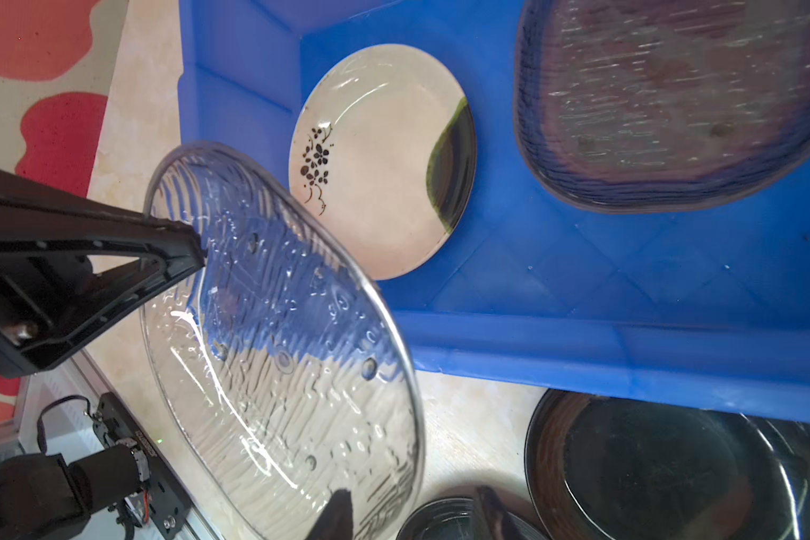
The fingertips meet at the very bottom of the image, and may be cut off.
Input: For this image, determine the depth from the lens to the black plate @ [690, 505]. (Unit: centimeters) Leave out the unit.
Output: 20.9
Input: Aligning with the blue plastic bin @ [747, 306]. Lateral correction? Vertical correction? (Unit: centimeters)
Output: right: 18.3, up: 0.0
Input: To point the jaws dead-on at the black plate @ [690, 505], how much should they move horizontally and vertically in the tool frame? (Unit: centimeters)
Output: right: 16.6, down: 10.6
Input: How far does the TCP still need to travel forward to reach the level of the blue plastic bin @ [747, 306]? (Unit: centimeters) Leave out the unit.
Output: 10.7
